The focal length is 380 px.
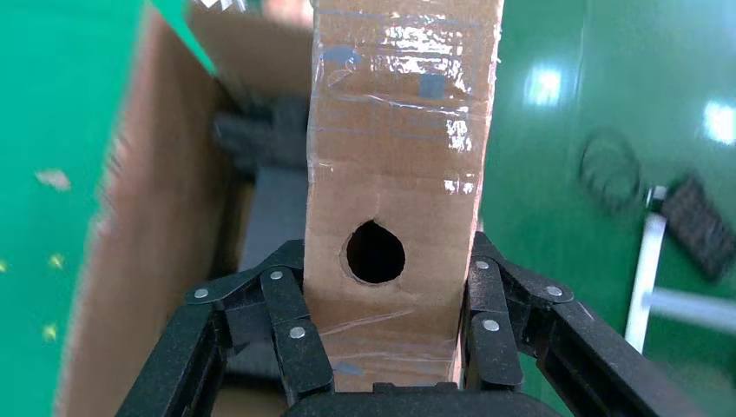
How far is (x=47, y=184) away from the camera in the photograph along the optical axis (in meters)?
0.450

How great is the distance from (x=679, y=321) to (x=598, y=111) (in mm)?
323

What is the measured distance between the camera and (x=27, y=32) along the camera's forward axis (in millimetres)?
441

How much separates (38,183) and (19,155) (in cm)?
3.9

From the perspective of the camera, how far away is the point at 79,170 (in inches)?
17.86

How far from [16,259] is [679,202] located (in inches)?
34.39

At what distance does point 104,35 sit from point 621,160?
27.18 inches

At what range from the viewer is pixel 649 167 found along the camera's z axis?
20.91 inches

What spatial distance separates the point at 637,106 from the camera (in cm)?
52.8

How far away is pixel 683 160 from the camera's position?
0.536m

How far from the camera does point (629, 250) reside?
0.530 meters

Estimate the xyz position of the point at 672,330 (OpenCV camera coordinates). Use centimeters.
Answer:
(43.4, 16.9, 53.9)

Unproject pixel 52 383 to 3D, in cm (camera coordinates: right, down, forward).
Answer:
(-39.0, 20.9, 46.0)

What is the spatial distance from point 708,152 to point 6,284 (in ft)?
3.101

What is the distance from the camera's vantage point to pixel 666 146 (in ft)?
1.750

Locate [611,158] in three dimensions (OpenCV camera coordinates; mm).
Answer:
(337, -76, 526)

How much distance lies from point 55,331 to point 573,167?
27.60 inches

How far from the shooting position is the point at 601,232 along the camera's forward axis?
20.73 inches
